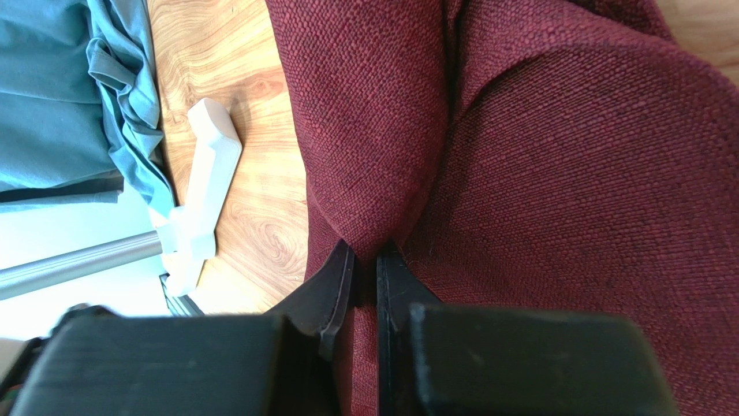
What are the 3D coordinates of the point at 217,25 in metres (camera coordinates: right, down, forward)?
(-0.096, -0.118, 0.241)

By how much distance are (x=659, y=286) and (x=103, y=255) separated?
1.247 feet

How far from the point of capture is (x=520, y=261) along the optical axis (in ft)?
0.367

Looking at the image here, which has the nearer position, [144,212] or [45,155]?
[45,155]

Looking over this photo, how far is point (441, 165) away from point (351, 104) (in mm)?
37

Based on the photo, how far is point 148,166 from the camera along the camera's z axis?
1.461ft

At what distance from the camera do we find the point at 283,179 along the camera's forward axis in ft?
0.729

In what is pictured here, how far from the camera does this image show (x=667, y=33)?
75 millimetres

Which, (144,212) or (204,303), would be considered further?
(144,212)

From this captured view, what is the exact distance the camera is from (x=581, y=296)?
10.2cm

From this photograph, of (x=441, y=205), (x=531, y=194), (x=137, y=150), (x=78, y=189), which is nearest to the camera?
(x=531, y=194)

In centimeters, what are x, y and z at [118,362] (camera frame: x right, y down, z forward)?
(-2.1, 1.3, 3.2)

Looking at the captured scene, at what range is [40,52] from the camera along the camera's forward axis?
40.7cm

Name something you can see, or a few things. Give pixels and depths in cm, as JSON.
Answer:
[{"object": "napkin", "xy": [555, 173], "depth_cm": 9.6}]

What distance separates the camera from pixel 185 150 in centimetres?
37.7

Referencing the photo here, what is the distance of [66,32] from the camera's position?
41.2 centimetres

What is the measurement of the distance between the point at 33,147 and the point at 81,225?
0.502 feet

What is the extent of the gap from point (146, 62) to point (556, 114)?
16.13 inches
